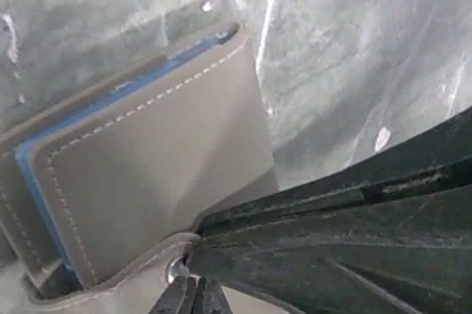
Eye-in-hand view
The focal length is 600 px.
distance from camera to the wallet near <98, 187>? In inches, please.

5.6 inches.

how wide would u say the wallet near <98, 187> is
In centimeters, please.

Roughly 5.0 centimeters.

